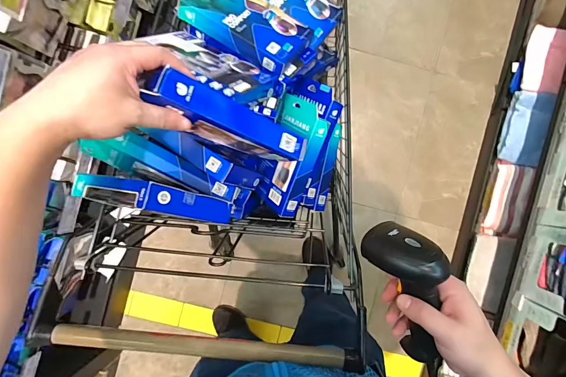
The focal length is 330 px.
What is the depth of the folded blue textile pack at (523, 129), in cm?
108.4
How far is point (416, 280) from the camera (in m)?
0.338
